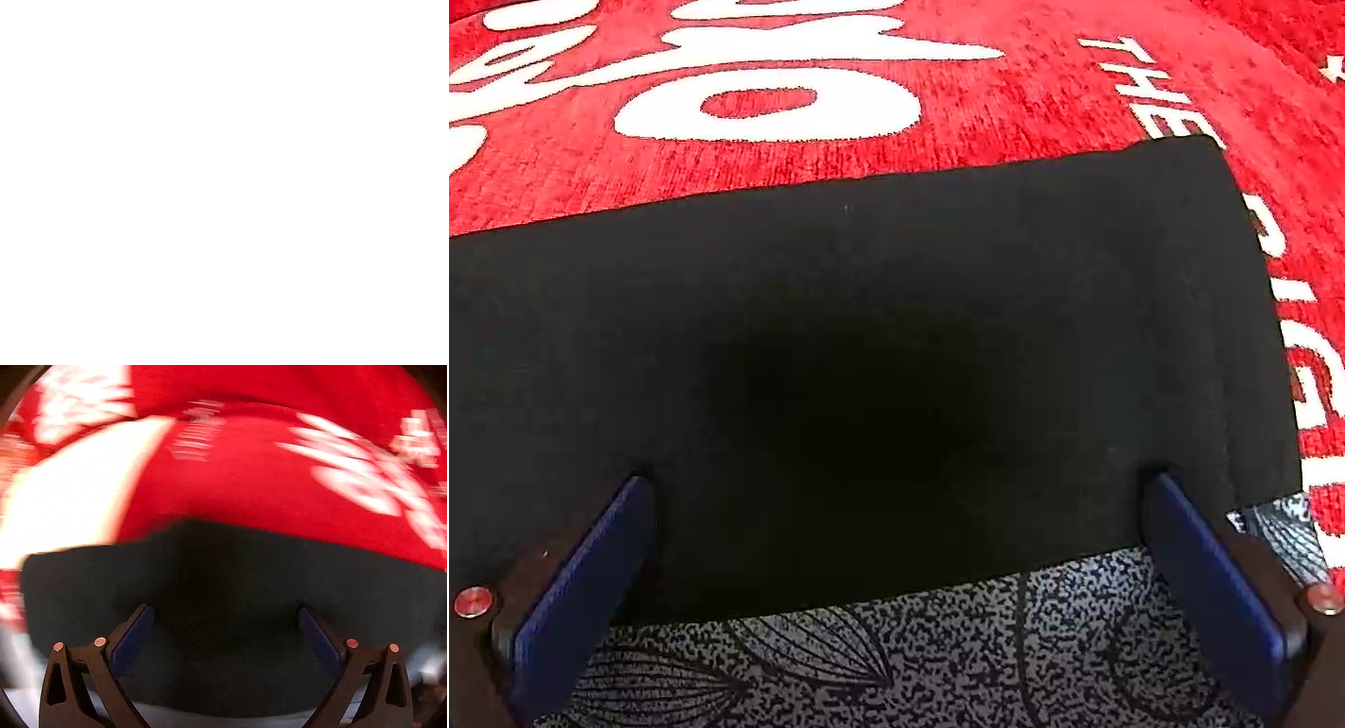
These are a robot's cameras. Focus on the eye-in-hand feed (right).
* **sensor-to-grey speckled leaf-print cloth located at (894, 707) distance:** 3.9 inches
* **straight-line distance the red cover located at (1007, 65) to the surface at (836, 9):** 4.5 inches
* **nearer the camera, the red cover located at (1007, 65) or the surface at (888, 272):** the surface at (888, 272)
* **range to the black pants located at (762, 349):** 4.7 inches
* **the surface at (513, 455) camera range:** 4.4 inches
